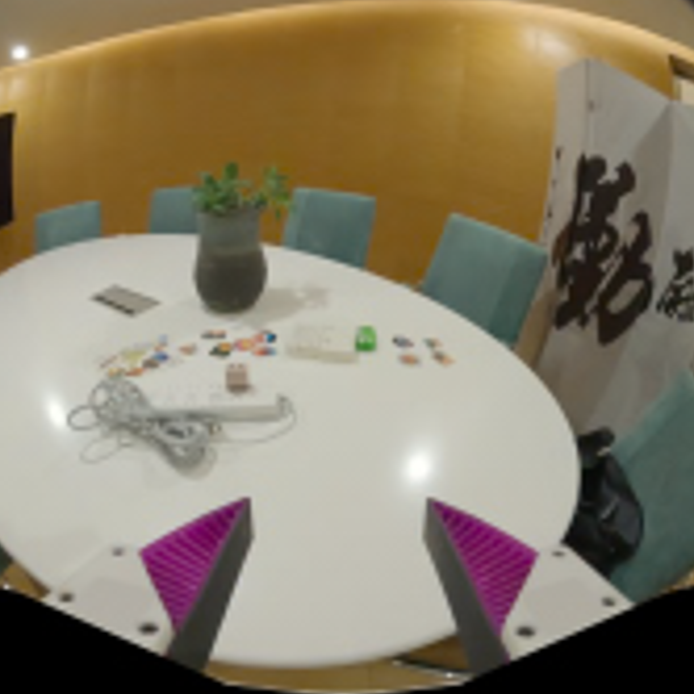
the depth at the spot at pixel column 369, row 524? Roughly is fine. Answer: About 0.5 m
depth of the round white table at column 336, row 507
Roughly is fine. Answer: About 0.5 m
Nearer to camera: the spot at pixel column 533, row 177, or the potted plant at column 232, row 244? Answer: The potted plant at column 232, row 244
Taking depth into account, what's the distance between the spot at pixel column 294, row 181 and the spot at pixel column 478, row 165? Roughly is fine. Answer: About 1.6 m
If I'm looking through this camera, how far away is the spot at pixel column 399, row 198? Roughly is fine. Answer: About 2.8 m
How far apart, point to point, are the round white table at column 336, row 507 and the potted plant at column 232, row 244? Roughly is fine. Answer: About 0.7 m
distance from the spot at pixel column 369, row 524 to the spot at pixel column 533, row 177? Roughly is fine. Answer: About 2.5 m
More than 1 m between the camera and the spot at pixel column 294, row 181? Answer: Yep
